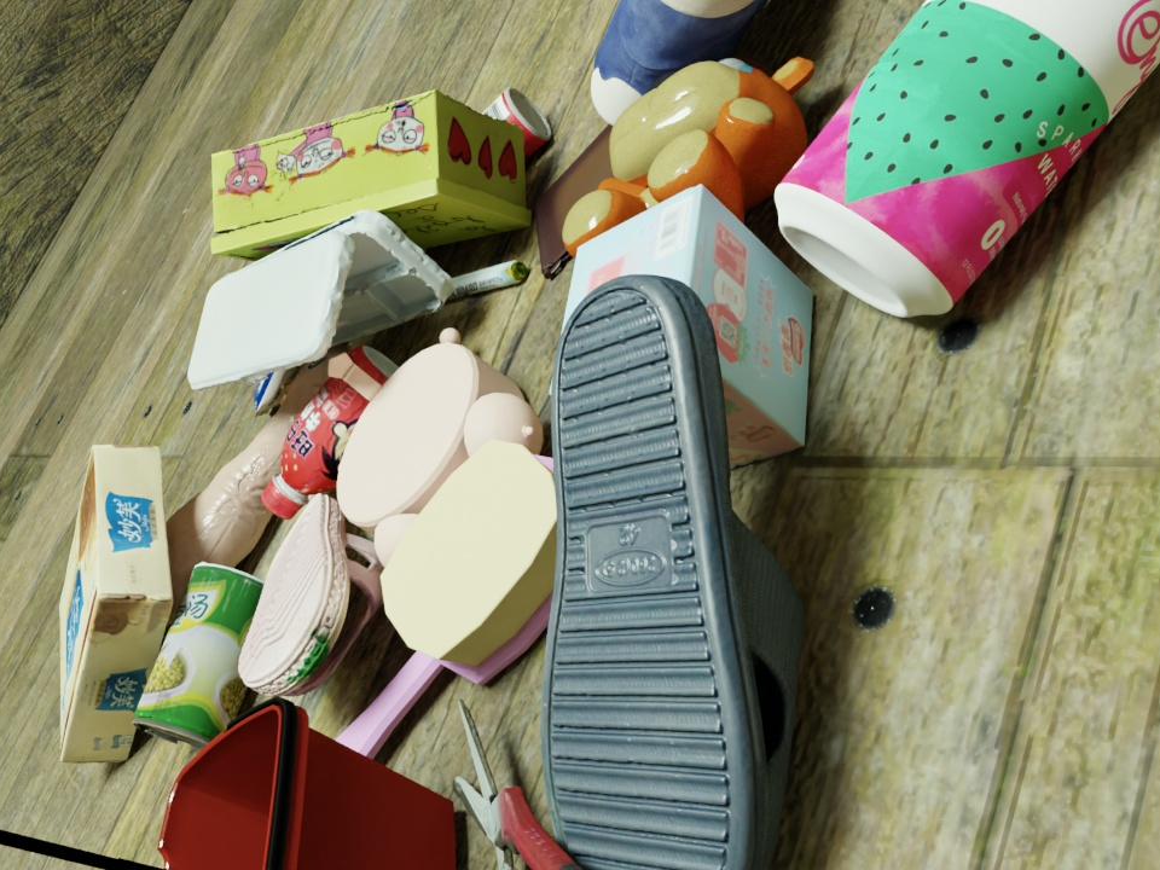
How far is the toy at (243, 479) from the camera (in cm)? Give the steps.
Edges: (326, 361), (173, 617)
Physical span: about 24.5 cm
Span in the image = sqrt((326 - 173)^2 + (617 - 361)^2) = 298 px
Focal length: about 1110 px
Depth = focal length * physical span / span in the image = 1110 * 24.5 / 298 = 91.3 cm
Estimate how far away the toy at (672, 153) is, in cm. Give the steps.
Edges: (565, 251), (812, 62)
Physical span: about 16.5 cm
Span in the image = sqrt((812 - 565)^2 + (251 - 62)^2) = 311 px
Depth = focal length * physical span / span in the image = 1110 * 16.5 / 311 = 58.9 cm
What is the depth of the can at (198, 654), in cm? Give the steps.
Edges: (239, 569), (178, 740)
Physical span: about 12.7 cm
Span in the image = sqrt((239 - 178)^2 + (740 - 569)^2) = 182 px
Depth = focal length * physical span / span in the image = 1110 * 12.7 / 182 = 77.5 cm
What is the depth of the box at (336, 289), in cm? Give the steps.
Edges: (188, 385), (450, 275)
Physical span: about 20.8 cm
Span in the image = sqrt((450 - 188)^2 + (385 - 275)^2) = 284 px
Depth = focal length * physical span / span in the image = 1110 * 20.8 / 284 = 81.3 cm
